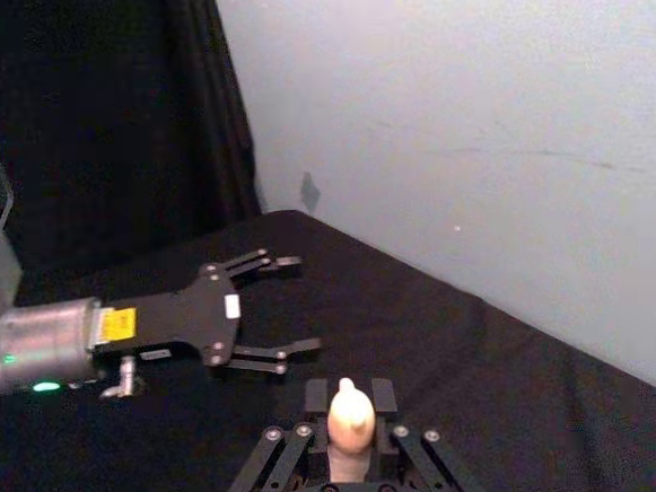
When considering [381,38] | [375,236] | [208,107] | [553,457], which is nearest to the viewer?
[553,457]

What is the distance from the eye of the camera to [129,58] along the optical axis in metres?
0.79

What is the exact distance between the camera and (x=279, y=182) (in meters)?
0.86

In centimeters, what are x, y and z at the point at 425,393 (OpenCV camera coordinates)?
(8.6, 13.0, 38.8)

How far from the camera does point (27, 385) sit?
11.04 inches

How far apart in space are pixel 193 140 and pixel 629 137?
75.5cm

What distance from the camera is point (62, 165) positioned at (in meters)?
0.77

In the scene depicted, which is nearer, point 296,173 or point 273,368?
point 273,368

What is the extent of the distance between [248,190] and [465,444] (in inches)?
28.30

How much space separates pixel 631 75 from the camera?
0.31 m

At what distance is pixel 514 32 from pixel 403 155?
0.19 m

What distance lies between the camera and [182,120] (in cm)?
86.3

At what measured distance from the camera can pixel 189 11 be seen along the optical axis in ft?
2.60

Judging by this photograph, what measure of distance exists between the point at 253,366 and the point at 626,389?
0.30 meters

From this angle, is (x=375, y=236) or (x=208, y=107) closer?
(x=375, y=236)

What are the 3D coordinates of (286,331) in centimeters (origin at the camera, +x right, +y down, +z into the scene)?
(-4.7, 9.7, 50.4)

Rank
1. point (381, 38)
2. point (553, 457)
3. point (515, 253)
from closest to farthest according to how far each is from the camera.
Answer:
point (553, 457)
point (515, 253)
point (381, 38)

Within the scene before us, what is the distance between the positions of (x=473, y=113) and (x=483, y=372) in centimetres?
24.5

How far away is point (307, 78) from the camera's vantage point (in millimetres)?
650

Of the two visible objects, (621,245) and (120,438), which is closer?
(621,245)

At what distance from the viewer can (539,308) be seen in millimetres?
443

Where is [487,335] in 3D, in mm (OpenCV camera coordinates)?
(159, 90, 440)

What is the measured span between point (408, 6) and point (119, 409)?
489mm
